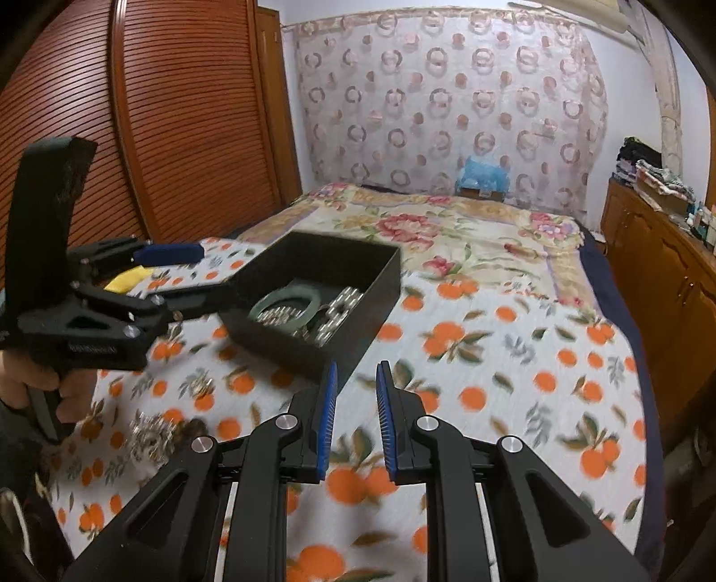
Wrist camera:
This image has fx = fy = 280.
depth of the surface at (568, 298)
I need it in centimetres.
64 centimetres
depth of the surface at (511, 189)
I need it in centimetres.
162 centimetres
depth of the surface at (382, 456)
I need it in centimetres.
16 centimetres
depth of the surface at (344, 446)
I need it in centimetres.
17 centimetres
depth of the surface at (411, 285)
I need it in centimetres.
29 centimetres
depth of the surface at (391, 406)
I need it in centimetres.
9 centimetres
